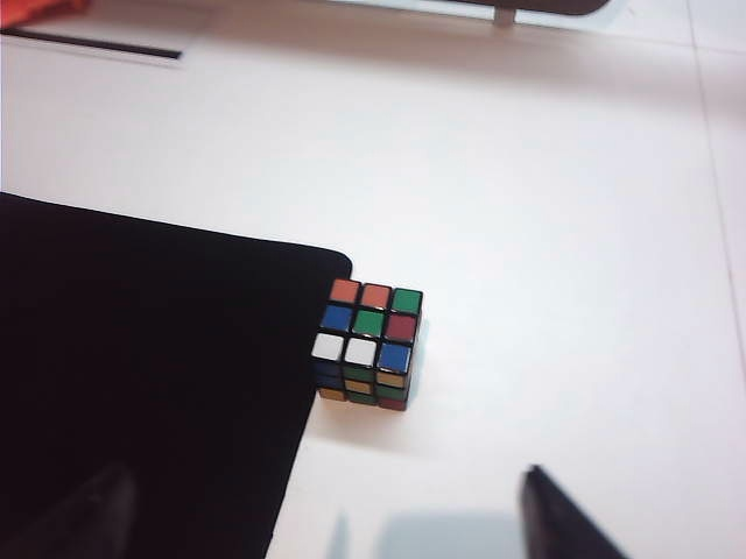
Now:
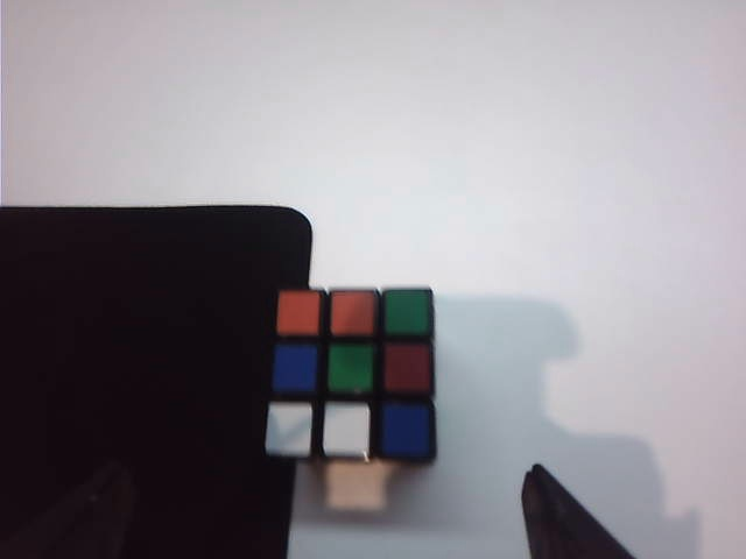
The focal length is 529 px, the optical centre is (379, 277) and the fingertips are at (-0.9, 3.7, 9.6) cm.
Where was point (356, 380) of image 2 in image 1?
[371, 328]
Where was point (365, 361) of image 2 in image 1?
[378, 320]
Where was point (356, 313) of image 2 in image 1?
[377, 296]
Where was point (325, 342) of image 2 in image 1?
[356, 308]
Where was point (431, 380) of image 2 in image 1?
[414, 335]
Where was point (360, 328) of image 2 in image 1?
[378, 303]
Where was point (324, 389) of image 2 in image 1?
[351, 330]
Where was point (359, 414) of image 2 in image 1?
[370, 345]
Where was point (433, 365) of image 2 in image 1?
[416, 328]
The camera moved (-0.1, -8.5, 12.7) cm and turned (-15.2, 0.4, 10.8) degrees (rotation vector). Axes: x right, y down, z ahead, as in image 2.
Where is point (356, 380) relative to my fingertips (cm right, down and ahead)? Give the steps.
Same point in image 1: (371, 328)
Lens distortion: small
With the camera's turn undone = (371, 328) rotated by (15.2, -0.4, -10.8) degrees = (364, 188)
Parallax in y = 188 − 380 = -192 px
Pixels from centre = 188 − 277 = -89 px
Depth = (focal length × move down − pixels from centre × move ahead) / parallax = (529 × (-8.5) − (-89) × 12.7) / (-192) = (-4496.5 − (-1130.3)) / (-192) = -3366.2 / (-192) = 17.5 cm
Right of the camera = (x − centre x) × depth / focal length = (356 − 379) × 17.5 / 529 = -0.8 cm
Down from the camera = (y − centre y) × depth / focal length = (380 − 277) × 17.5 / 529 = 3.4 cm
Offset = (right, down, depth) − fingertips = (-0.8, 3.4, 17.5) − (-0.9, 3.7, 9.6) = (0.1, -0.3, 7.9) cm
Between the fingers? no
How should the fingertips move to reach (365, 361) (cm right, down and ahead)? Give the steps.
Same point in image 1: (378, 320)
Lens distortion: small
With the camera's turn undone = (378, 320) rotated by (15.2, -0.4, -10.8) degrees = (369, 179)
Parallax in y = 179 − 361 = -182 px
Pixels from centre = 179 − 277 = -98 px
Depth = (focal length × move down − pixels from centre × move ahead) / parallax = (529 × (-8.5) − (-98) × 12.7) / (-182) = (-4496.5 − (-1244.6)) / (-182) = -3251.9 / (-182) = 17.9 cm
Right of the camera = (x − centre x) × depth / focal length = (365 − 379) × 17.9 / 529 = -0.5 cm
Down from the camera = (y − centre y) × depth / focal length = (361 − 277) × 17.9 / 529 = 2.8 cm
Offset = (right, down, depth) − fingertips = (-0.5, 2.8, 17.9) − (-0.9, 3.7, 9.6) = (0.4, -0.9, 8.3) cm
Between the fingers? no
